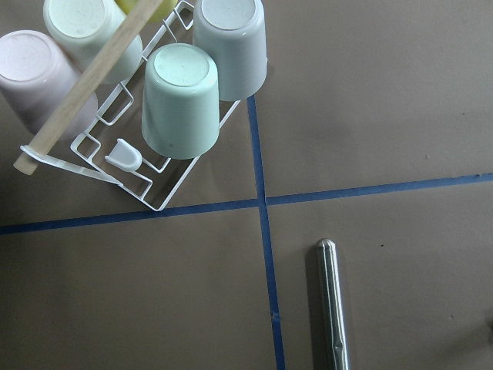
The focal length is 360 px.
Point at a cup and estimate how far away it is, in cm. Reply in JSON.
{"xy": [180, 103], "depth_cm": 28.2}
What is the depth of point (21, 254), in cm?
41.9
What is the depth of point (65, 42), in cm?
29.0
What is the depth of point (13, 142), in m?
0.431
